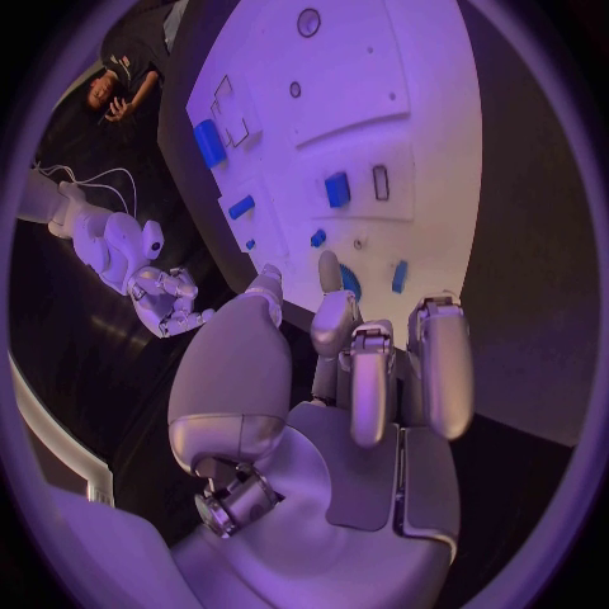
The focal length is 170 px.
### Pixel 302,281 or pixel 404,225: which one is farther away from the camera? Tell me briefly.
The more distant is pixel 302,281.

### Pixel 199,265 or pixel 305,249: which one is farther away from the camera? Tell me briefly.
The more distant is pixel 199,265.

### Pixel 234,197 or pixel 458,289: which one is farther away from the camera? Tell me briefly.
The more distant is pixel 234,197.

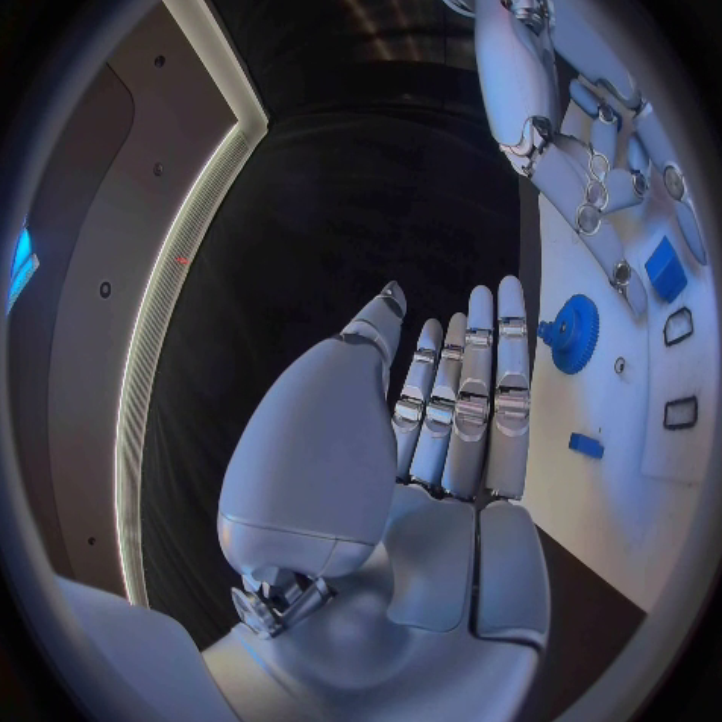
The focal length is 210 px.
### Pixel 252,263 or pixel 313,320: which one is farther away from the camera? Tell me briefly.
The more distant is pixel 252,263.

### Pixel 279,270 or pixel 545,317: which one is farther away from the camera? Tell me briefly.
The more distant is pixel 279,270.

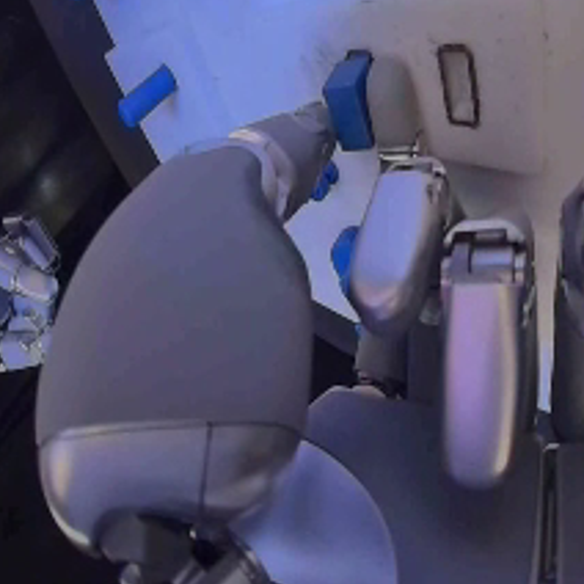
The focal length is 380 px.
### Pixel 304,230 or pixel 26,194: which one is farther away from the camera? Tell me briefly.
The more distant is pixel 26,194.

### Pixel 353,180 or pixel 128,48: which one is farther away from the camera? Tell me briefly.
The more distant is pixel 128,48.

